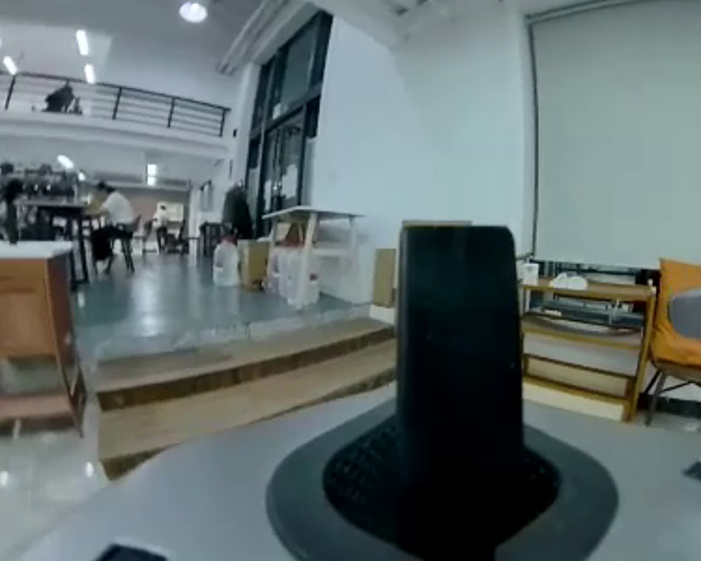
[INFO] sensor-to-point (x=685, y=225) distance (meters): 0.8
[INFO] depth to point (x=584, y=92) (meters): 1.2
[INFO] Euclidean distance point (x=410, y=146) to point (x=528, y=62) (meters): 1.1
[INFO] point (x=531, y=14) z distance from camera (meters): 1.3
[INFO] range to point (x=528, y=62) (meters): 1.4
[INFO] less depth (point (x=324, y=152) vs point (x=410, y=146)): point (x=410, y=146)
